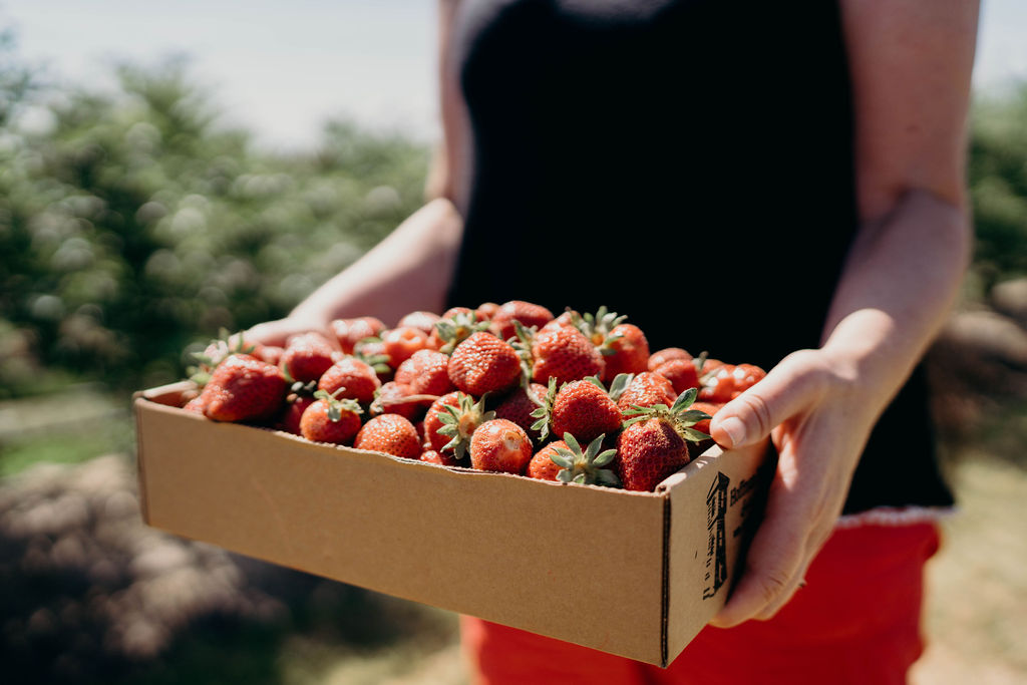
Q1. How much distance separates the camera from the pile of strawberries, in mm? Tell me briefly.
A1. It's roughly 711 mm from the lens.

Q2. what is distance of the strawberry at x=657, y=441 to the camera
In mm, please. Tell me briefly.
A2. Depth: 620 mm.

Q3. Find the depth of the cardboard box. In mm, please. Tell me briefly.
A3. 636 mm.

